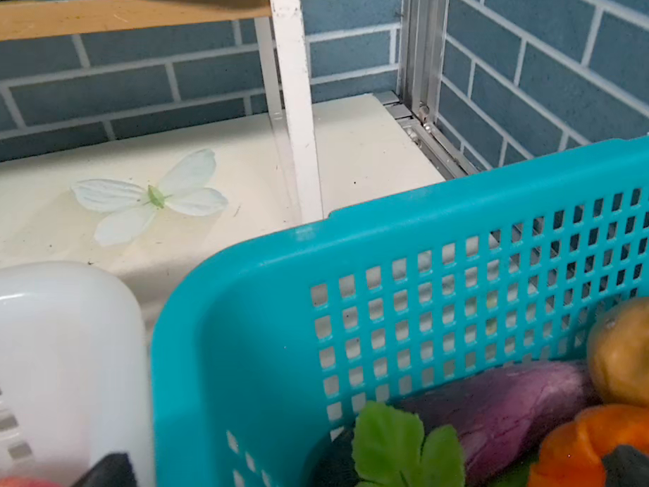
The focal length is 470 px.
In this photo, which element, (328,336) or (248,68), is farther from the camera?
(248,68)

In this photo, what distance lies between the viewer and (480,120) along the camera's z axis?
426 mm

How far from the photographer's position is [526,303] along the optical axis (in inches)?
8.26

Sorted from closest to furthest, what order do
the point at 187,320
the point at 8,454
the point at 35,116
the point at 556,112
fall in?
the point at 187,320, the point at 8,454, the point at 556,112, the point at 35,116

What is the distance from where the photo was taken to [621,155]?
193 mm

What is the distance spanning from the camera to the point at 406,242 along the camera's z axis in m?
0.174

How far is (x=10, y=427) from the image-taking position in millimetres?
175

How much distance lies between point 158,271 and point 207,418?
0.656ft

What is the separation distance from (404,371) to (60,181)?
12.23 inches

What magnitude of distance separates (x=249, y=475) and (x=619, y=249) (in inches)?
7.28

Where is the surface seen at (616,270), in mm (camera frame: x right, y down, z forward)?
(142, 12, 221)

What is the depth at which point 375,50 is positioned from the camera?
0.478 metres

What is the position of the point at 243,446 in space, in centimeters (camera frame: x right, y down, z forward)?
(-2.2, 5.4, 14.3)

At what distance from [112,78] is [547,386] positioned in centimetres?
39.9

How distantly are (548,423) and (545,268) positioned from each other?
60mm

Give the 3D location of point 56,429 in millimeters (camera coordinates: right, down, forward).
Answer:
(-90, 58, 174)

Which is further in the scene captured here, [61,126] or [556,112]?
[61,126]

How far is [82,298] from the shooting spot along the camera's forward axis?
153mm

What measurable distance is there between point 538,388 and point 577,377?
0.079 feet

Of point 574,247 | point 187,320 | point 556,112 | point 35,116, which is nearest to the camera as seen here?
point 187,320

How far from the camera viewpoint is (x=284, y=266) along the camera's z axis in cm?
16.2

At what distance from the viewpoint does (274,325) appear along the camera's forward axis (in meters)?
0.169

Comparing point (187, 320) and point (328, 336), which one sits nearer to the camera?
point (187, 320)
